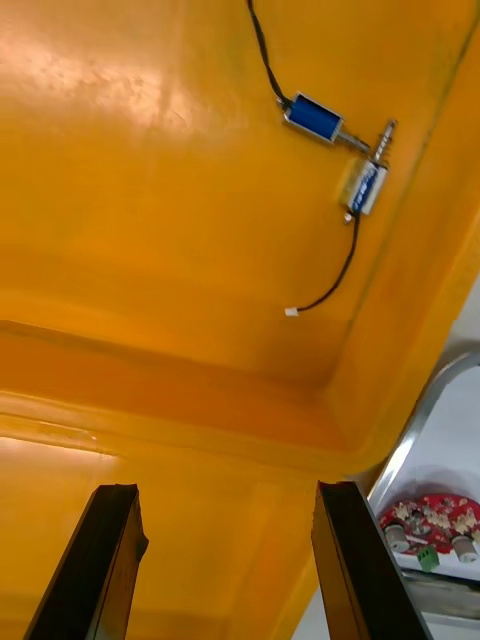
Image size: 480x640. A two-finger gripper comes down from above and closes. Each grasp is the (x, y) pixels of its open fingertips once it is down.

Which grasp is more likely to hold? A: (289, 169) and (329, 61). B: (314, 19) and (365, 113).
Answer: A

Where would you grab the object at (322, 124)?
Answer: [[292, 151], [325, 83]]

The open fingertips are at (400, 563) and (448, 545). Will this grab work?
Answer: No

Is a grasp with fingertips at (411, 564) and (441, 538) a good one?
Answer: No

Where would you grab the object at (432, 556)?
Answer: [[403, 547], [445, 558]]

